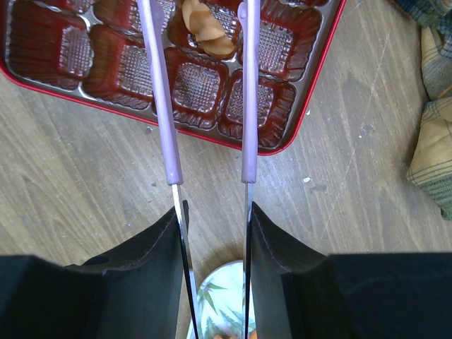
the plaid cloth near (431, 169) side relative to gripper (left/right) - right
